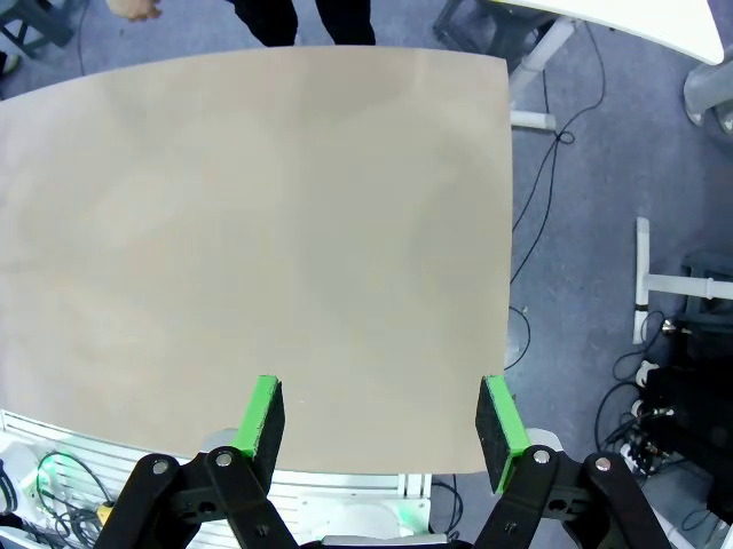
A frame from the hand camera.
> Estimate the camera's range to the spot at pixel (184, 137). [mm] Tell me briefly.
The spot at pixel (184, 137) appears at a camera distance of 524 millimeters.
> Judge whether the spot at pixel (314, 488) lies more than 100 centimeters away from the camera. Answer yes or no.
No
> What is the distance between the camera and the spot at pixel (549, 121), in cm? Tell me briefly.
Measured from the camera, the spot at pixel (549, 121) is 134.8 centimeters away.
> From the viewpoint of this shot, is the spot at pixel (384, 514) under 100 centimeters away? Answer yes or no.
Yes
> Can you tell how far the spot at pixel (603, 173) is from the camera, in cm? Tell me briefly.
From the lens, the spot at pixel (603, 173) is about 140.0 centimeters away.
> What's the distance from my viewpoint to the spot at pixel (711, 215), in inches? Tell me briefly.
The spot at pixel (711, 215) has a depth from the camera of 55.2 inches.
